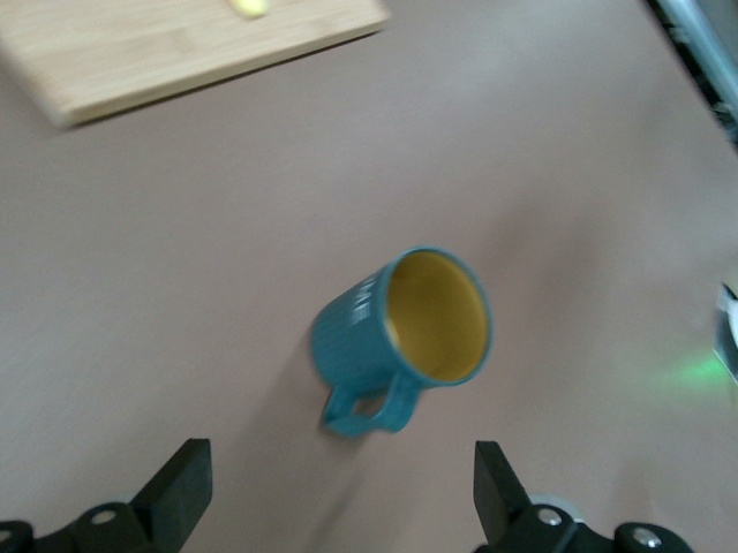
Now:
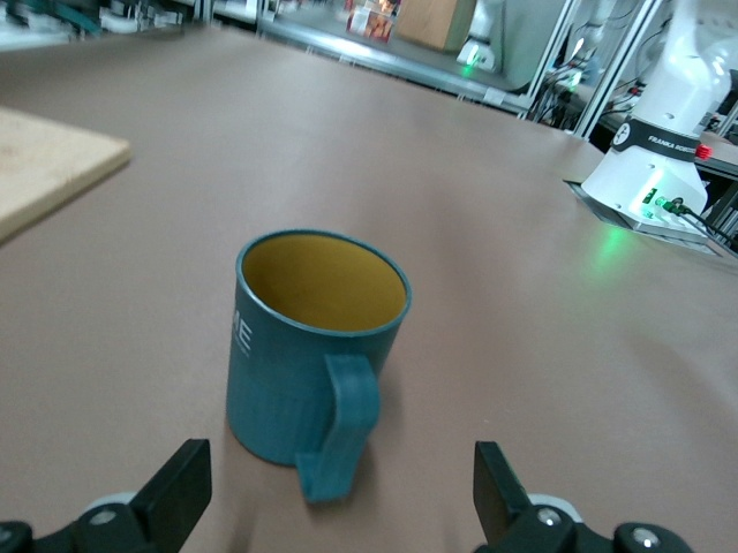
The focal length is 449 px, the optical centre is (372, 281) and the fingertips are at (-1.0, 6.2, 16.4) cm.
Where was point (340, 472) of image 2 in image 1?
[357, 428]
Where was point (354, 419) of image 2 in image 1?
[384, 419]
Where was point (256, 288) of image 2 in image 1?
[395, 273]
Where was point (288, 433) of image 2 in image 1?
[340, 376]
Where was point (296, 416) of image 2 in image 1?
[354, 375]
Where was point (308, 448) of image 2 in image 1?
[346, 391]
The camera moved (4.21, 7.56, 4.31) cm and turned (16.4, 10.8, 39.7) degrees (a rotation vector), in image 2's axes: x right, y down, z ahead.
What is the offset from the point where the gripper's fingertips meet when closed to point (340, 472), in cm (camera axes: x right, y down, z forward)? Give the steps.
In image 1: (357, 428)
Lens distortion: small
Corrected for the turn = (357, 428) rotated by (-16.4, -10.8, -39.7) degrees = (430, 580)
Disparity in y = 580 - 472 = 108 px
Pixels from centre = 580 - 281 = 299 px
Depth = (focal length * move down - pixels from centre * move ahead) / disparity = (449 * 7.56 - 299 * 4.31) / 108 = (3394.44 - 1288.69) / 108 = 2105.75 / 108 = 19.5 cm
Right of the camera = (x - centre x) * depth / focal length = (340 - 372) * 19.5 / 449 = -1.4 cm
Down from the camera = (y - centre y) * depth / focal length = (472 - 281) * 19.5 / 449 = 8.3 cm
Offset = (right, down, depth) - fingertips = (-1.4, 8.3, 19.5) - (-1.0, 6.2, 16.4) = (-0.4, 2.1, 3.1) cm
Between the fingers? no
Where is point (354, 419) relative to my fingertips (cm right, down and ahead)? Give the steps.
In image 1: (384, 419)
Lens distortion: small
Corrected for the turn = (384, 419) rotated by (-16.4, -10.8, -39.7) degrees = (445, 548)
Disparity in y = 548 - 419 = 129 px
Pixels from centre = 548 - 281 = 267 px
Depth = (focal length * move down - pixels from centre * move ahead) / disparity = (449 * 7.56 - 267 * 4.31) / 129 = (3394.44 - 1150.77) / 129 = 2243.67 / 129 = 17.4 cm
Right of the camera = (x - centre x) * depth / focal length = (354 - 372) * 17.4 / 449 = -0.7 cm
Down from the camera = (y - centre y) * depth / focal length = (419 - 281) * 17.4 / 449 = 5.3 cm
Offset = (right, down, depth) - fingertips = (-0.7, 5.3, 17.4) - (-1.0, 6.2, 16.4) = (0.3, -0.9, 1.0) cm
Between the fingers? maybe
